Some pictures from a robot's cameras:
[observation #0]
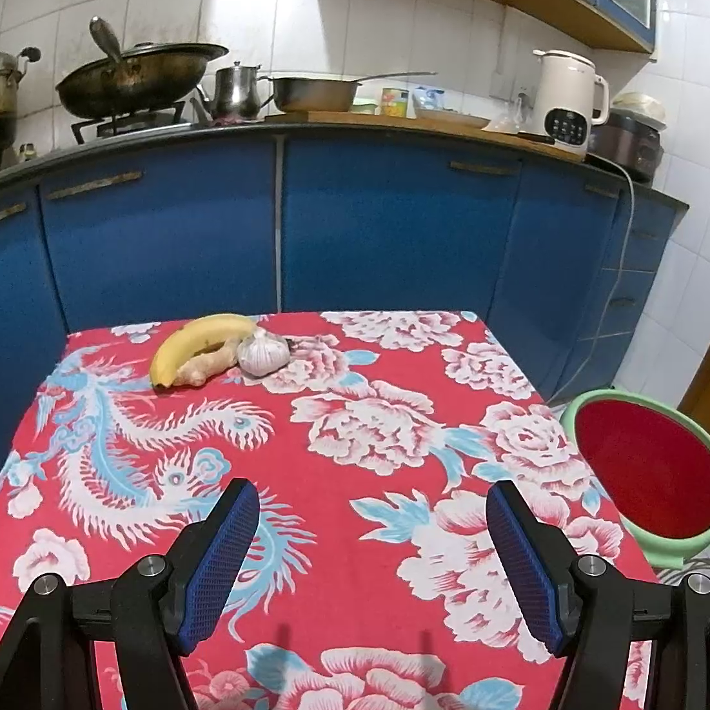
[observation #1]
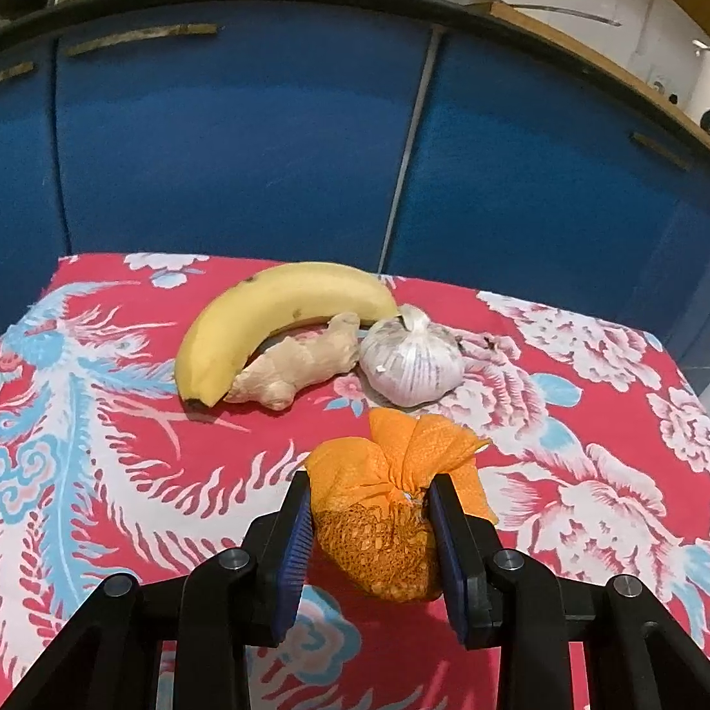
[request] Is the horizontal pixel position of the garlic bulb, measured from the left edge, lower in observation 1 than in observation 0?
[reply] no
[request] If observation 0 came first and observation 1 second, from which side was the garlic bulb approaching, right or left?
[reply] left
